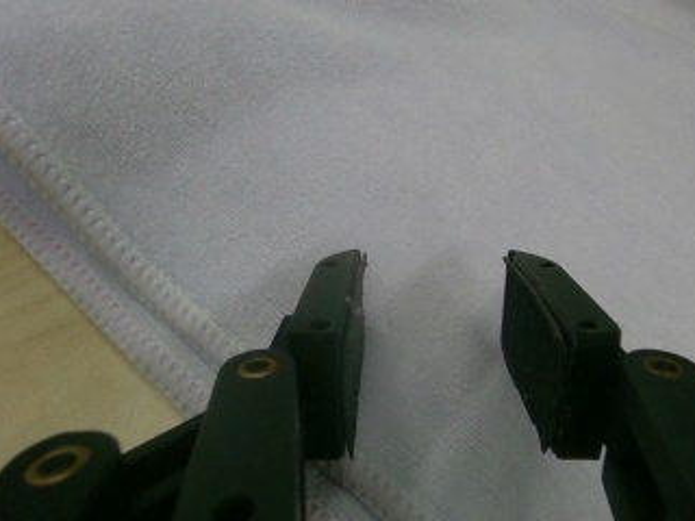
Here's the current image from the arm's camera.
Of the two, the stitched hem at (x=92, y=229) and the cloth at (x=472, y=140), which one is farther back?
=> The cloth
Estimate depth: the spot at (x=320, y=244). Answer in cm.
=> 11.1 cm
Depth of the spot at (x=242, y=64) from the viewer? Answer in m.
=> 0.135 m
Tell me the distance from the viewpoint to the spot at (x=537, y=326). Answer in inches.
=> 3.1 in
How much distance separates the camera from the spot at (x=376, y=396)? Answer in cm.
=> 9.6 cm
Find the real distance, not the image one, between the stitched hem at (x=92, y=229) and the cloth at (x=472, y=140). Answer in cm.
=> 11.3 cm
